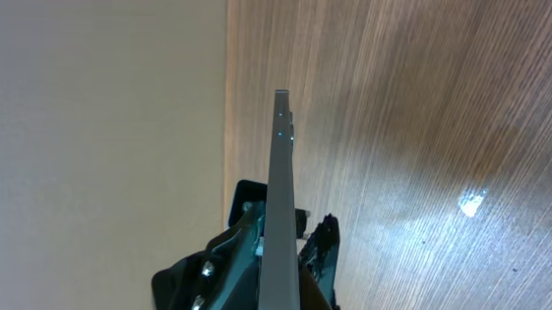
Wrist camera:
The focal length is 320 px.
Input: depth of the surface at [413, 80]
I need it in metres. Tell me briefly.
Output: The estimated depth of the surface at [413, 80] from the camera is 0.299 metres.
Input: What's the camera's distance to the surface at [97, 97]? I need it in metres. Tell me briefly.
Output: Along the camera's viewing axis, the surface at [97, 97] is 0.403 metres out.
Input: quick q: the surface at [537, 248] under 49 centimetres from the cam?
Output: Yes
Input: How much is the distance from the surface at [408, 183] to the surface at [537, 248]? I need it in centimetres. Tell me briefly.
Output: distance from the surface at [408, 183] to the surface at [537, 248] is roughly 11.7 centimetres
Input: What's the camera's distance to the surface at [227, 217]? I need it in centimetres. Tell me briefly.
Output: In camera coordinates, the surface at [227, 217] has a depth of 65.1 centimetres.
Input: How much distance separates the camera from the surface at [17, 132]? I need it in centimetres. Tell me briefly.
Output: The surface at [17, 132] appears at a camera distance of 35.8 centimetres.
